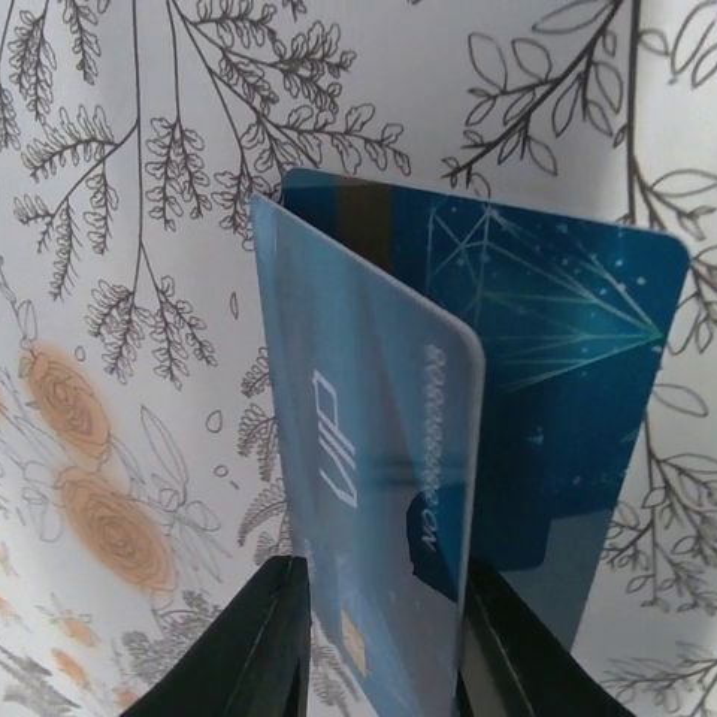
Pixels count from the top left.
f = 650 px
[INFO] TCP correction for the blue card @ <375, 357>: Left: 0.1 cm, then up: 3.7 cm
